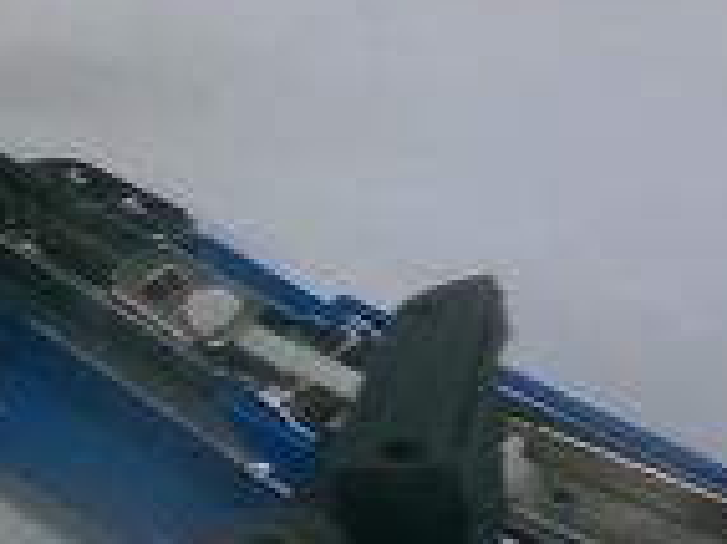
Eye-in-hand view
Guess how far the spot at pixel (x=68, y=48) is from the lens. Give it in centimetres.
30.9 centimetres
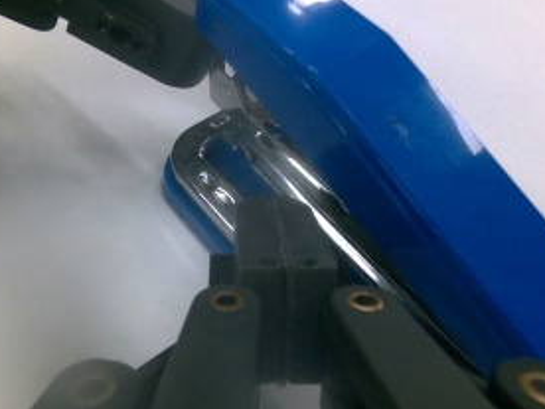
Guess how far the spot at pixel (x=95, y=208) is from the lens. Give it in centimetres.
13.3 centimetres
